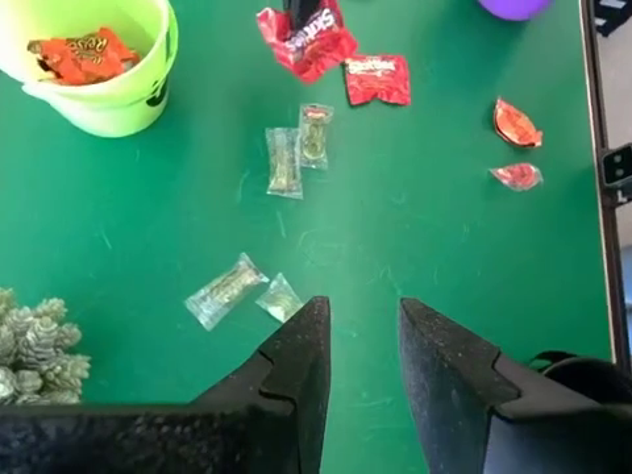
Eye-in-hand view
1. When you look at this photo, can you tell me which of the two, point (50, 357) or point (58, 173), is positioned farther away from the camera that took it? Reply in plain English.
point (58, 173)
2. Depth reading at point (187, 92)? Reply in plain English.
471 mm from the camera.
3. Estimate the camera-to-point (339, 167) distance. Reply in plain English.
About 480 mm from the camera.
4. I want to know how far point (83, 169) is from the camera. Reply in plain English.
Roughly 433 mm from the viewpoint.
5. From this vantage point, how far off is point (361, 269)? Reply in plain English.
Approximately 457 mm.
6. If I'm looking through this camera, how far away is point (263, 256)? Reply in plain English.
Close to 443 mm.
